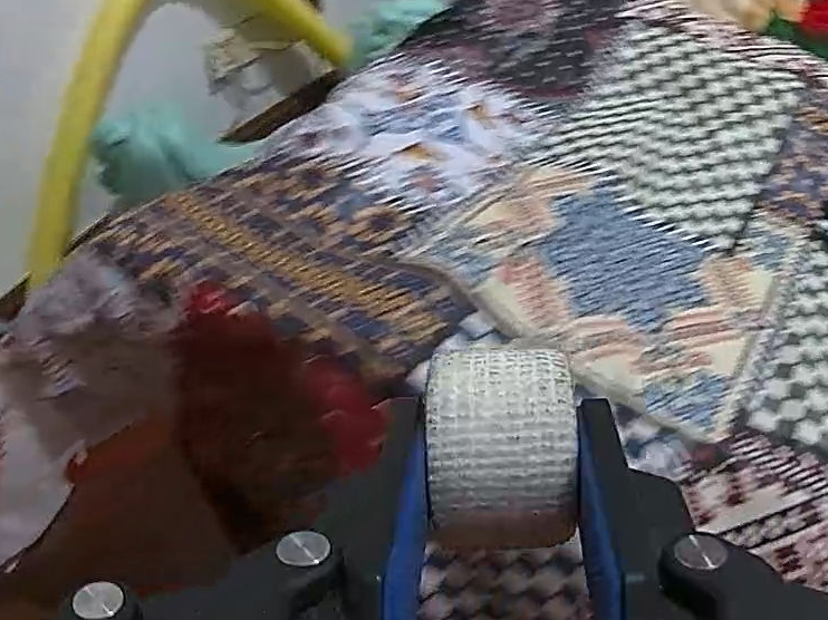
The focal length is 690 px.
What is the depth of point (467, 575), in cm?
37.3
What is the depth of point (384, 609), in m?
0.071
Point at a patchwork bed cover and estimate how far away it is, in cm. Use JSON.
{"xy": [587, 167], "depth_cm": 54.5}
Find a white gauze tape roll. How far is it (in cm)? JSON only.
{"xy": [500, 418], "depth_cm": 11.0}
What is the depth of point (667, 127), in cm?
62.9
